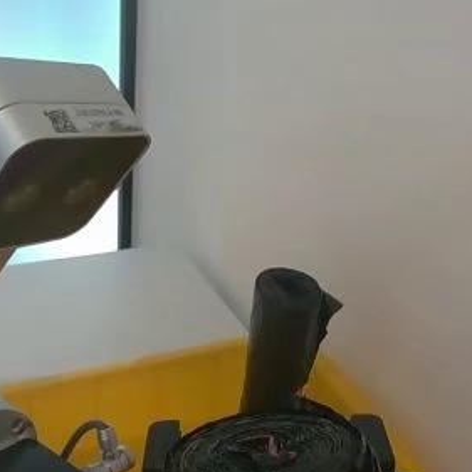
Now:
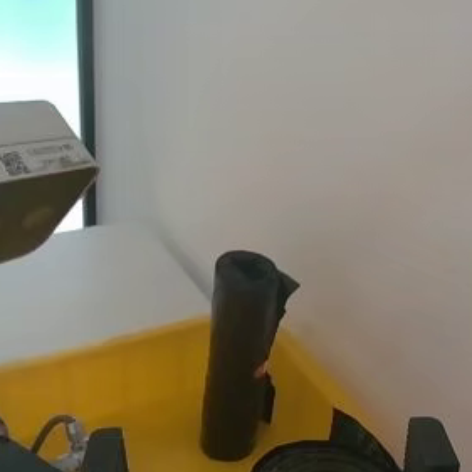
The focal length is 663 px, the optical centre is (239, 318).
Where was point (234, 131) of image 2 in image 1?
[274, 152]
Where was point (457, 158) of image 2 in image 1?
out of view
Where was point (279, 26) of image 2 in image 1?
[325, 43]
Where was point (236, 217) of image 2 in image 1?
[273, 239]
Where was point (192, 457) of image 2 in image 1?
out of view
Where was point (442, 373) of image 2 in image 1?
out of view
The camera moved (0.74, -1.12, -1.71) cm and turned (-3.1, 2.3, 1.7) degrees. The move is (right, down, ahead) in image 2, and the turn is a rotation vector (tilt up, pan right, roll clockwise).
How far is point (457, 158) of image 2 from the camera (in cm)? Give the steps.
Same point in image 1: out of view, so can't triangulate
Depth ≈ 36.7 cm
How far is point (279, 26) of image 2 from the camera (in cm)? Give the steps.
Same point in image 1: (325, 43)
Lens distortion: small
With the camera's turn undone = (325, 43) rotated by (3.1, -2.3, -1.7) degrees = (291, -1)
Parallax in y = -1 − 26 = -27 px
Pixels from centre = -1 − 318 = -319 px
Depth = (focal length × move down − pixels from centre × move ahead) ÷ parallax = (663 × (-1.12) − (-319) × (-1.71)) ÷ (-27) = (-742.56 − 545.49) ÷ (-27) = -1288.05 ÷ (-27) = 47.7 cm
